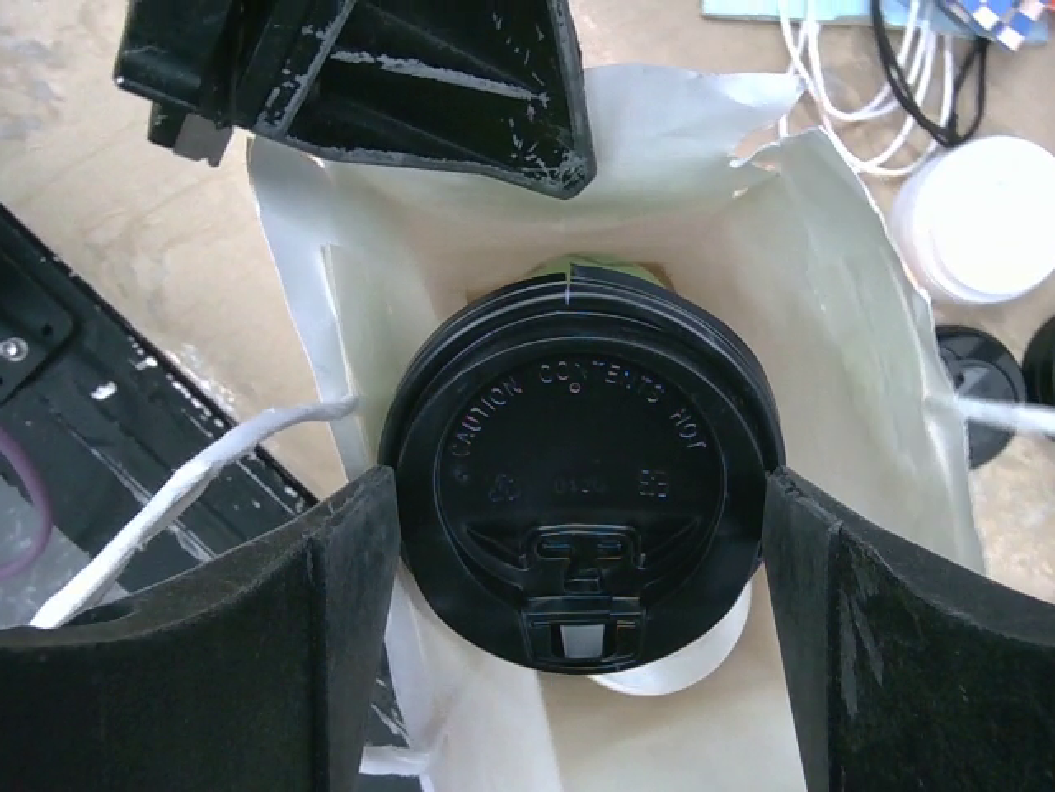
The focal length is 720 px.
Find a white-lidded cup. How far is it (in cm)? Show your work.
Location: (981, 218)
Endpoints: (952, 150), (1023, 292)
Span in pixels = √((1023 − 952)² + (292 − 150)²) = 159 px
Actual span ≈ 8.7 cm
Distance from the camera = focal length × actual span ÷ span in pixels = 720 × 8.7 ÷ 159 = 39.4 cm
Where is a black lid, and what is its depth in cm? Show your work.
Location: (584, 449)
Endpoints: (539, 278), (635, 666)
Span in pixels = √((635 − 539)² + (666 − 278)²) = 400 px
Actual span ≈ 8.6 cm
Distance from the camera = focal length × actual span ÷ span in pixels = 720 × 8.6 ÷ 400 = 15.5 cm
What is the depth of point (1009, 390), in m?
0.423
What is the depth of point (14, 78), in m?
0.398
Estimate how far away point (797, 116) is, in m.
0.419
